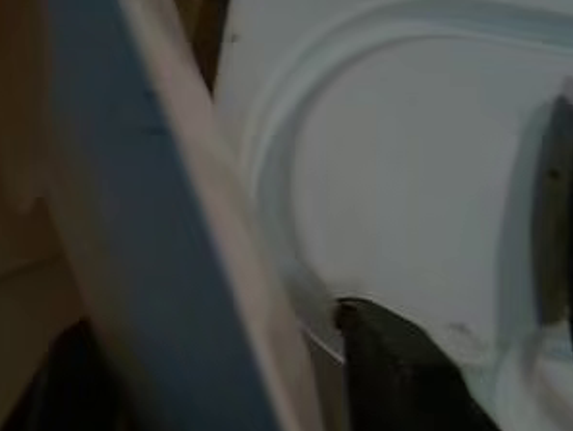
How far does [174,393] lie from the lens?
0.07 meters

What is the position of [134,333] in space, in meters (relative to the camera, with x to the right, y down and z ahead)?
(-0.015, 0.012, 0.076)

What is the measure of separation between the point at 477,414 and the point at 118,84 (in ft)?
0.16

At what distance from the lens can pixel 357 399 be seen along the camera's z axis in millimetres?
92

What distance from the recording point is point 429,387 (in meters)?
0.08

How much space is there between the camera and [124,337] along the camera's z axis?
0.257 feet

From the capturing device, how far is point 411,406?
0.261ft

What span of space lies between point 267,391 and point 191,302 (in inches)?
0.40

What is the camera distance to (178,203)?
2.52 inches

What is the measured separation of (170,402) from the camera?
0.07 m

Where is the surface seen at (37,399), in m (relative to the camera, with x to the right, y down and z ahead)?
(-0.025, 0.018, 0.075)

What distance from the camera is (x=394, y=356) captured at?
8.8cm

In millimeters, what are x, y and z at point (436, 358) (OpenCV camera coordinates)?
(17, 17, 96)

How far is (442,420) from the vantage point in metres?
0.08
